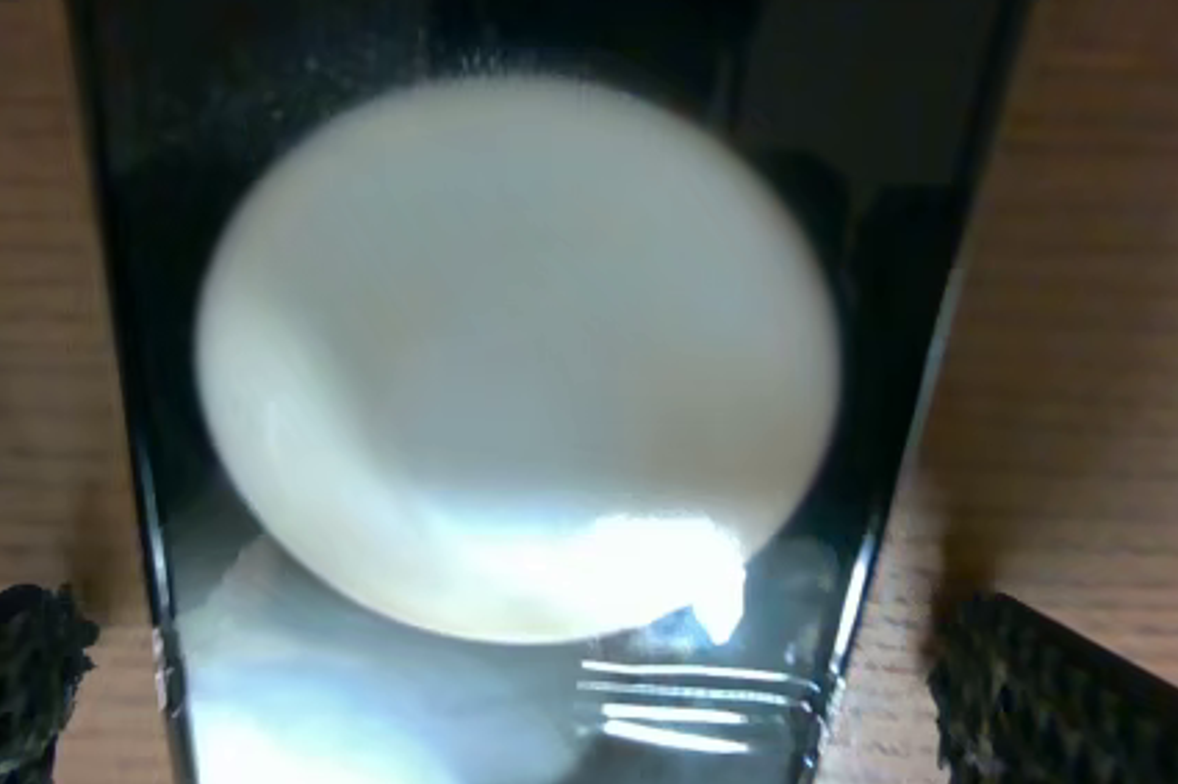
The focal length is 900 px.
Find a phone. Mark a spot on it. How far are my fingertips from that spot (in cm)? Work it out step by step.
Where the fingertips would meet: at (504, 643), depth ~ 9.5 cm
Phone: at (508, 380), depth ~ 7.7 cm
Ahead = object depth - fingertip depth = 7.7 - 9.5 = -1.8 cm
Right of the fingertips ~ 0.1 cm
Down from the fingertips ~ -2.9 cm
Straight-line distance = sqrt(ahead**2 + right**2 + down**2) = sqrt((-1.8)**2 + 0.1**2 + (-2.9)**2) = 3.4 cm
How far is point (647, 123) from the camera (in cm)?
6.9
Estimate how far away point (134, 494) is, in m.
0.093
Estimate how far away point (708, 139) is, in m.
0.069
